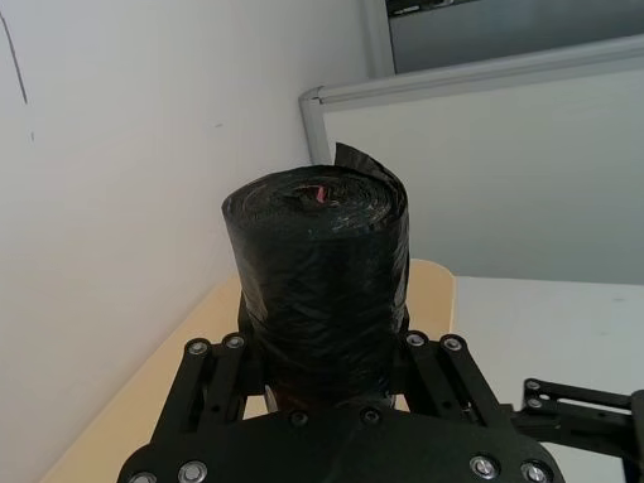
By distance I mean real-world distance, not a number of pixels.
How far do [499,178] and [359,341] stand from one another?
0.635 meters

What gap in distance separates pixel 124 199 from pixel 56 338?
13.4 cm

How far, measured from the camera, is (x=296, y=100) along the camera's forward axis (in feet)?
2.486

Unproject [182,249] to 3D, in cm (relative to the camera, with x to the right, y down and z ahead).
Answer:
(-15.0, 0.8, 53.0)

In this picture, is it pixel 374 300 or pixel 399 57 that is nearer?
pixel 374 300

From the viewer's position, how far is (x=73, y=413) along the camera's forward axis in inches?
16.34

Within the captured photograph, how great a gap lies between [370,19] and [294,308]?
1047 mm

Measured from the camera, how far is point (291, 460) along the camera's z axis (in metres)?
0.114

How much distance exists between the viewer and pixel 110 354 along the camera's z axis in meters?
0.456

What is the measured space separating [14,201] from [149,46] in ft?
0.645

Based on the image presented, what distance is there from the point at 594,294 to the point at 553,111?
0.247 meters

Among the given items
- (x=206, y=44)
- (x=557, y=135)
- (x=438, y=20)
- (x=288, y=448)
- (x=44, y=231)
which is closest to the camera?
(x=288, y=448)

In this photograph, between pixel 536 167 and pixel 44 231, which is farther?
pixel 536 167

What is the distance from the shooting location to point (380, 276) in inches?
5.50

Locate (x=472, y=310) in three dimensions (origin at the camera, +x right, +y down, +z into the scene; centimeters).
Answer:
(17.8, 8.2, 59.1)

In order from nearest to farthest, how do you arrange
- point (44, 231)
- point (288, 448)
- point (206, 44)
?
point (288, 448) → point (44, 231) → point (206, 44)

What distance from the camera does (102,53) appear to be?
1.352 ft

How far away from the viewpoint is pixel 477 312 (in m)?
0.586

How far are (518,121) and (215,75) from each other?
1.326 ft

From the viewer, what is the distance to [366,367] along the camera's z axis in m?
0.150

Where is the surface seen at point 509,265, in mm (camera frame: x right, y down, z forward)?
(286, 37, 765)

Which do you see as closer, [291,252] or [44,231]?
[291,252]

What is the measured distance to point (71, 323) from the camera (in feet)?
1.350
